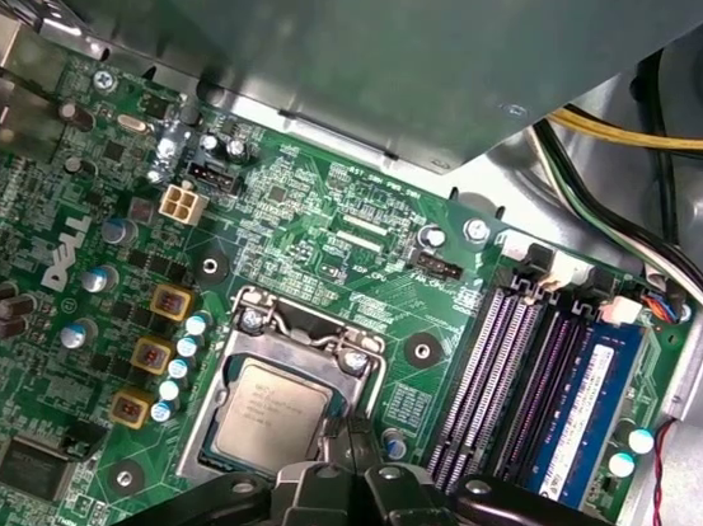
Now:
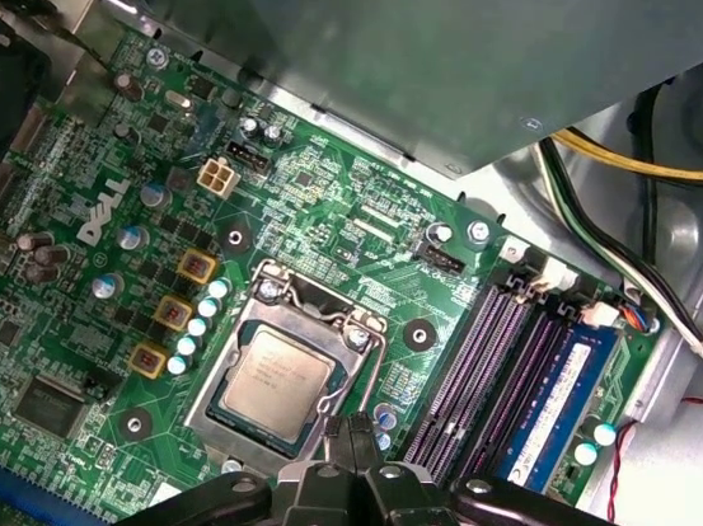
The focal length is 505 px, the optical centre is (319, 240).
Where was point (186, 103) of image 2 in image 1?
[141, 126]
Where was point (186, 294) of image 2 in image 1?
[164, 332]
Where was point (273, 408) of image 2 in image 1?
[270, 447]
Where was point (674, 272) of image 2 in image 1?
[700, 250]
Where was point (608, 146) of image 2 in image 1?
[611, 121]
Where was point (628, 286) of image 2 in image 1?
[650, 272]
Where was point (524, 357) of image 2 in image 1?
[540, 363]
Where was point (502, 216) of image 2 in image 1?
[501, 209]
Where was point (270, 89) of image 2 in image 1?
[232, 99]
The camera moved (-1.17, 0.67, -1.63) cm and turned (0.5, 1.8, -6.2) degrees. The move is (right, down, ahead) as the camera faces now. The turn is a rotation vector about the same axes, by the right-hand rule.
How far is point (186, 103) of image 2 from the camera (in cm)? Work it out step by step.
Same point in image 1: (141, 126)
Lens distortion: small
Without the rotation = (141, 126) rotated by (-0.5, -1.8, 6.2) degrees = (137, 110)
Parallax in x = 137 − 186 = -49 px
Pixels from centre = 137 − 319 = -182 px
Depth = (focal length × move right − pixels from centre × move ahead) / parallax = (505 × (-1.17) − (-182) × (-1.63)) / (-49) = (-590.85 − 296.66) / (-49) = -887.51 / (-49) = 18.1 cm
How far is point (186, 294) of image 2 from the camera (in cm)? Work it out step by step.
Same point in image 1: (164, 332)
Lens distortion: small
Without the rotation = (164, 332) rotated by (-0.5, -1.8, 6.2) degrees = (137, 319)
Parallax in x = 137 − 186 = -49 px
Pixels from centre = 137 − 319 = -182 px
Depth = (focal length × move right − pixels from centre × move ahead) / parallax = (505 × (-1.17) − (-182) × (-1.63)) / (-49) = (-590.85 − 296.66) / (-49) = -887.51 / (-49) = 18.1 cm
